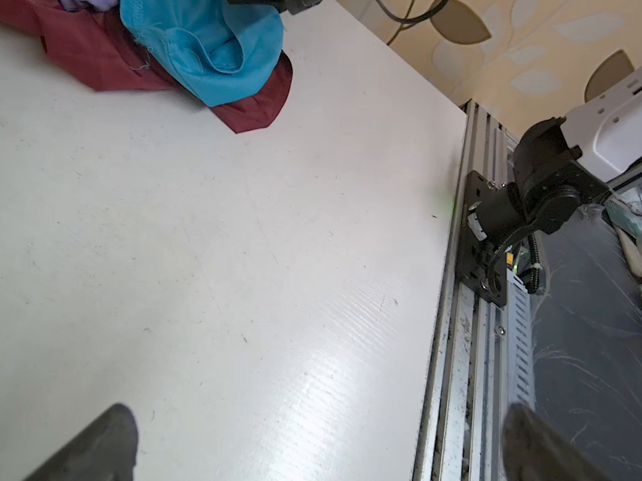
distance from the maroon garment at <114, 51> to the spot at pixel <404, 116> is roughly 0.380 m
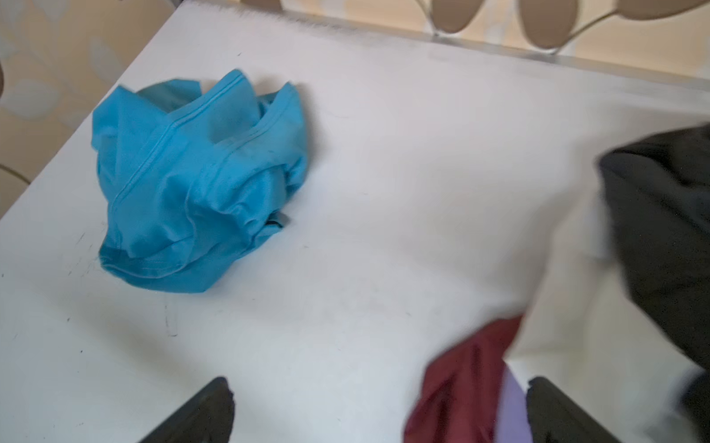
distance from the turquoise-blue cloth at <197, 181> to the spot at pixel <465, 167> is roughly 0.284 m
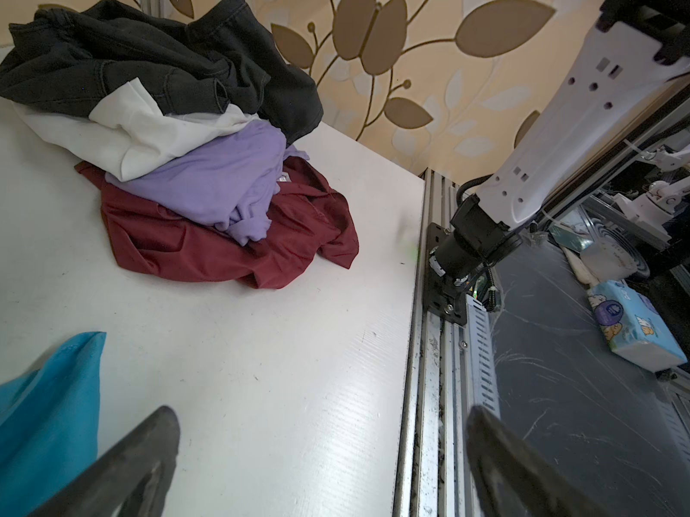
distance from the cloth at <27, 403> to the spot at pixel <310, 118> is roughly 0.432 m
